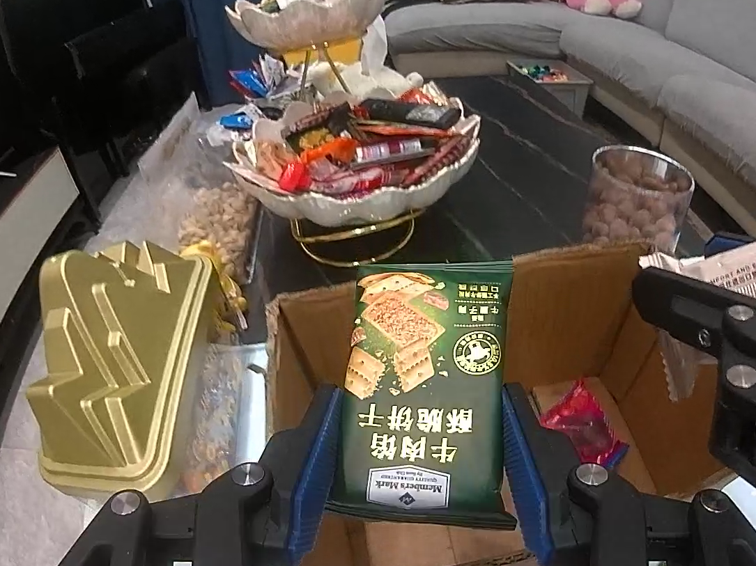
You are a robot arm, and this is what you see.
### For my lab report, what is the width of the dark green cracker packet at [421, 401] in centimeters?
~4.3 cm.

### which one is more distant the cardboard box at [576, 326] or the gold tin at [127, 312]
The cardboard box.

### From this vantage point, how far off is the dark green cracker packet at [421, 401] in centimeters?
~11.1 cm.

